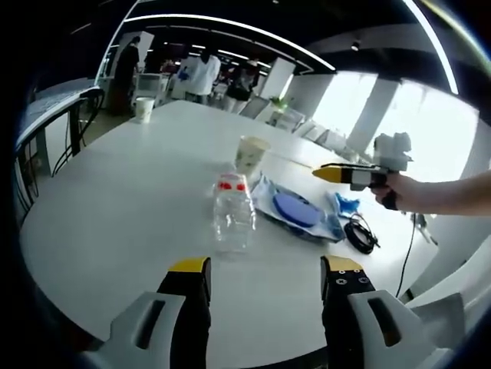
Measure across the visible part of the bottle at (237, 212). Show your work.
True size ≈ 5.8 cm
Edges: (213, 212), (255, 212)
Apparent size = 255 - 213 = 42 px
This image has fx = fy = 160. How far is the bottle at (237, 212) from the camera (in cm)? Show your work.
Depth = focal length · true size / apparent size = 160 · 5.8 / 42 = 22.1 cm
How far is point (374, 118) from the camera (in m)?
2.311
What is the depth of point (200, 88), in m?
1.674
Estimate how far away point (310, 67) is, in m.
4.121
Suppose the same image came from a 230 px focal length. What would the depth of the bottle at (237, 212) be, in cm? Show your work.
Depth = focal length · true size / apparent size = 230 · 5.8 / 42 = 31.8 cm
